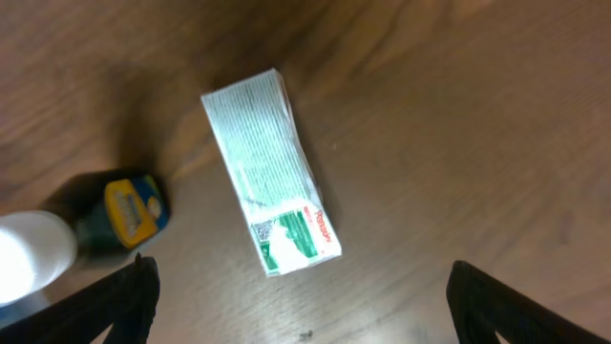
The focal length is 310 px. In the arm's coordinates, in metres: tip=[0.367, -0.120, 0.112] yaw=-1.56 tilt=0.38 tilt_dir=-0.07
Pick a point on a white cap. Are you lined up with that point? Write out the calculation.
White cap: pixel (36, 237)
Going straight down, the gripper lands at: (298, 220)
Offset right in the picture: about -0.096 m
Offset up in the picture: about 0.009 m, ignoring height (the point only appears below the landing spot because of the viewpoint)
Picture right, in the arm's axes = (cos(yaw), sin(yaw)) = (cos(-1.56), sin(-1.56)) = (0.011, -1.000)
Picture up, in the arm's axes = (-sin(yaw), cos(yaw)) = (1.000, 0.011)
Move = offset right * picture right + offset up * picture up = -0.096 * (0.011, -1.000) + 0.009 * (1.000, 0.011) = (0.008, 0.096) m
Target = tip + move = (0.367, -0.120) + (0.008, 0.096) = (0.375, -0.024) m
Length of the move = sqrt(0.008^2 + 0.096^2) = 0.096 m
Lined up (within 0.02 m)? 0.096 >= 0.02, so no
